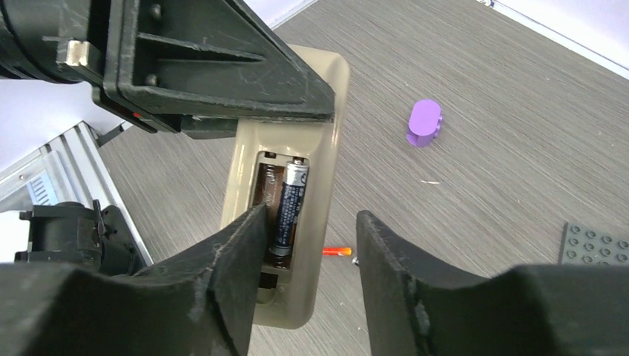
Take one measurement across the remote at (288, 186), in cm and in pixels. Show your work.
Actual size ≈ 4.7 cm
Edge pixels: (229, 177), (330, 193)
Size in pixels = √((330 − 229)² + (193 − 177)²) = 102 px
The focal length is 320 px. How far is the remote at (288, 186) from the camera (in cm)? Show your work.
Distance = focal length × actual size / size in pixels = 320 × 4.7 / 102 = 14.7 cm
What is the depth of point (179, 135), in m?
0.552
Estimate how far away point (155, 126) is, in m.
0.161
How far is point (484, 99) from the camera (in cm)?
49.1
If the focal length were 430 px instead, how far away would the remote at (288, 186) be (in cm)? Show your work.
Distance = focal length × actual size / size in pixels = 430 × 4.7 / 102 = 19.8 cm
